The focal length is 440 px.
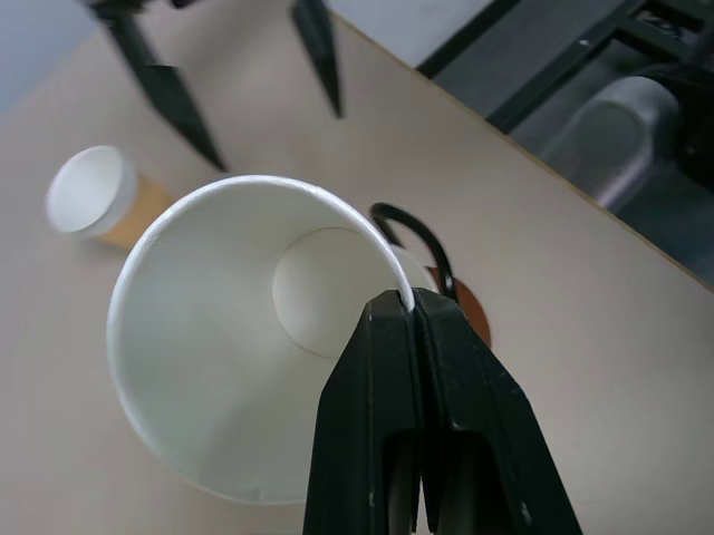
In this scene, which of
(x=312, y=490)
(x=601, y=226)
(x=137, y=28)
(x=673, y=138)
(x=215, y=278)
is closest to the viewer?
(x=312, y=490)

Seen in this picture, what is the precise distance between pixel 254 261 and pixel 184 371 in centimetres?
4.7

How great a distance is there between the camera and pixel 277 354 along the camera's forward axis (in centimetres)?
15.8

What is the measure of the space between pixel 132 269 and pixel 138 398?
2.8cm

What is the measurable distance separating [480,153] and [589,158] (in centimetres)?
17.8

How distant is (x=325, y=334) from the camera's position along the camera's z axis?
0.170 m

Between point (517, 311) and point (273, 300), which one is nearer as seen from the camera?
point (273, 300)

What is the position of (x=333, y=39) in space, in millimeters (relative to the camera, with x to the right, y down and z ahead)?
(-11, -101, 192)

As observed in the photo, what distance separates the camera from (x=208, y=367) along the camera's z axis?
12.2 centimetres

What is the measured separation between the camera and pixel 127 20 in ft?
0.597

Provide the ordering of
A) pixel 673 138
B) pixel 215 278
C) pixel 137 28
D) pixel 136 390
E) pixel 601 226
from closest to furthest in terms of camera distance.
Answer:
1. pixel 136 390
2. pixel 215 278
3. pixel 137 28
4. pixel 601 226
5. pixel 673 138

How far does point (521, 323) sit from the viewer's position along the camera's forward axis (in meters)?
0.275

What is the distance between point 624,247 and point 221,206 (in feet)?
0.860

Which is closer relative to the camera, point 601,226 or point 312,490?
point 312,490

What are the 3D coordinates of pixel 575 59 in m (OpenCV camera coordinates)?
(0.487, -0.470, 0.975)

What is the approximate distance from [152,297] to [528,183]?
0.268 m

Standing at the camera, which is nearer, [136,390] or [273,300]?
[136,390]

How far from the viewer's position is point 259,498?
0.097m

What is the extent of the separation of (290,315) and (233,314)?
2.9cm

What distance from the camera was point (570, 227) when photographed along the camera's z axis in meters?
0.284

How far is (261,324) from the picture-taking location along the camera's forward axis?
6.18 inches

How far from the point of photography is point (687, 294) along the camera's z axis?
25.2cm

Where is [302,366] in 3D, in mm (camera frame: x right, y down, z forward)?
(-20, 36, 163)
